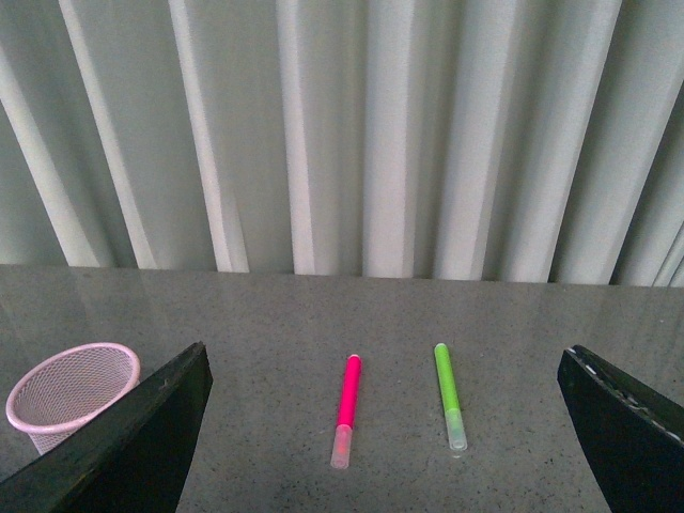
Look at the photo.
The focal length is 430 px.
### Is the green marker at pixel (x=447, y=385) hovering to the left of the claw? Yes or no?
no

### Straight-line distance from the fingertips of the gripper to the pink pen at pixel (x=353, y=374): greater than 8 inches? Yes or no?
yes

### Would moving the gripper ahead by 4 inches carry its fingertips past the green marker at pixel (x=447, y=385)? Yes or no?
no

